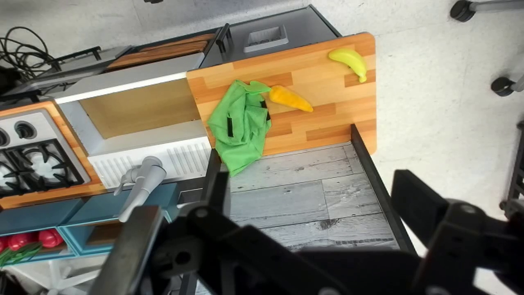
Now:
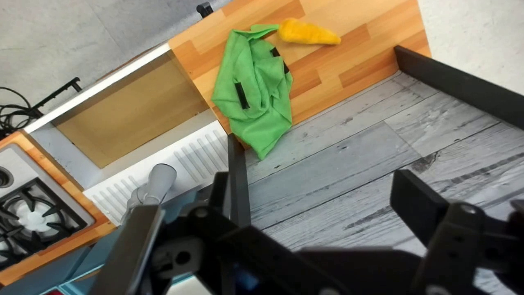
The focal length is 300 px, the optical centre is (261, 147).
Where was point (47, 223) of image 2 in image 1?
[54, 174]
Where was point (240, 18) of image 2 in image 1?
[244, 73]
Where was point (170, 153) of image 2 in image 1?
[164, 149]
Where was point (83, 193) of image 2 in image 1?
[87, 158]
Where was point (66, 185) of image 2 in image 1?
[76, 149]
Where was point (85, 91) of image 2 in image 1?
[112, 86]
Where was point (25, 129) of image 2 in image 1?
[55, 100]
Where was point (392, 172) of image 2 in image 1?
[308, 222]
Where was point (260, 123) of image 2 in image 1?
[238, 150]
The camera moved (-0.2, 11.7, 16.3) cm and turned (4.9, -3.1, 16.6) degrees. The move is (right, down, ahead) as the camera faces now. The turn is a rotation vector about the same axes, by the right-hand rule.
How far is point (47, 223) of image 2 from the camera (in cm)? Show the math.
Same point in image 1: (54, 174)
Lens distortion: small
With the camera's turn undone = (54, 174) rotated by (-4.9, 3.1, -16.6) degrees = (93, 254)
Parallax in x = 93 - 47 = 46 px
Pixels from centre = 93 - 261 = -168 px
Depth = (focal length · move right - pixels from centre · move ahead) / parallax = (300 · (-0.2) - (-168) · 16.3) / 46 = (-60 - (-2738.4)) / 46 = 2678.4 / 46 = 58.2 cm
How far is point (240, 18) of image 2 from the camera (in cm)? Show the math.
Same point in image 1: (244, 73)
Lens distortion: small
With the camera's turn undone = (244, 73) rotated by (-4.9, 3.1, -16.6) degrees = (244, 105)
Parallax in y = 105 - 18 = 87 px
Pixels from centre = 105 - 147 = -42 px
Depth = (focal length · move down - pixels from centre · move ahead) / parallax = (300 · 11.7 - (-42) · 16.3) / 87 = (3510 - (-684.6)) / 87 = 4194.6 / 87 = 48.2 cm
